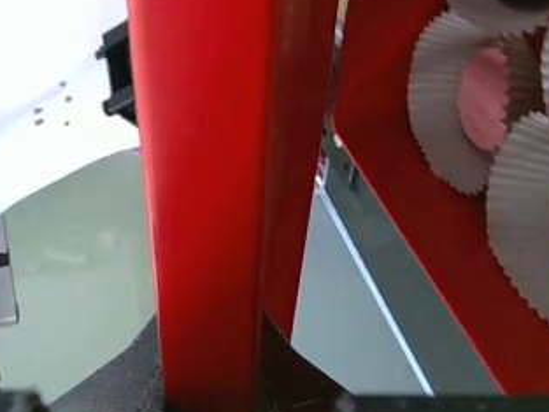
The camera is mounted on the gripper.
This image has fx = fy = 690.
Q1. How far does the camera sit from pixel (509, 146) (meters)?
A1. approx. 0.273 m

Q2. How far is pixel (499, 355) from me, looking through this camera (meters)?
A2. approx. 0.233 m

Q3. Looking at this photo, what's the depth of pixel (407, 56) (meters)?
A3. approx. 0.331 m

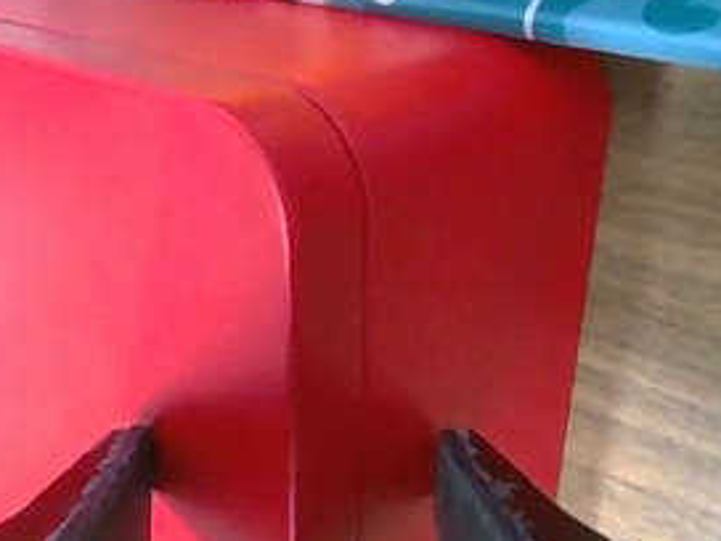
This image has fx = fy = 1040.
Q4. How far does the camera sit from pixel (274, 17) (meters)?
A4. approx. 0.165 m

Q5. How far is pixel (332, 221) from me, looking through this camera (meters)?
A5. approx. 0.120 m

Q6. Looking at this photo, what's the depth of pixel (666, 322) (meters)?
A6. approx. 0.165 m

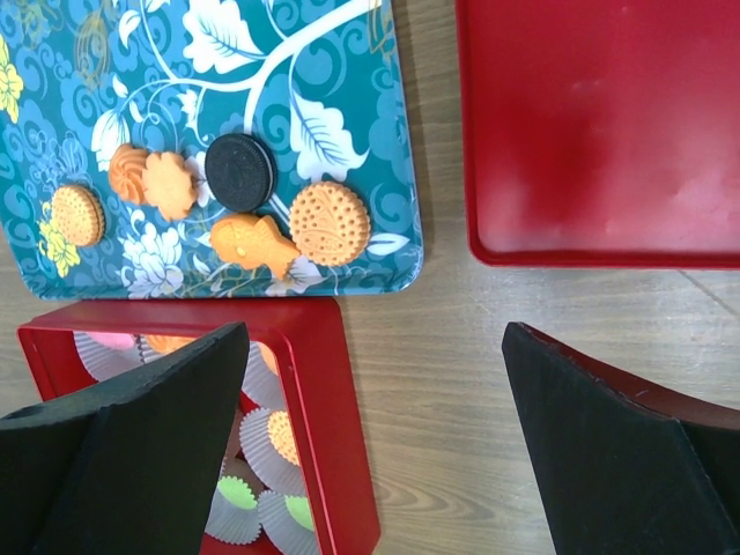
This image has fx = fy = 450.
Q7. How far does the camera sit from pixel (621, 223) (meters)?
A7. approx. 0.207 m

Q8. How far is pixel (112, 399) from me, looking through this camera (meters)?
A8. approx. 0.078 m

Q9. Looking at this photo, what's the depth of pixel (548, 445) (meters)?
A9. approx. 0.111 m

